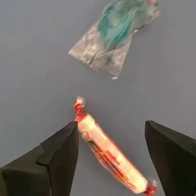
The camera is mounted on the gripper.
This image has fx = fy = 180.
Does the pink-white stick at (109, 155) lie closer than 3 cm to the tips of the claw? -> yes
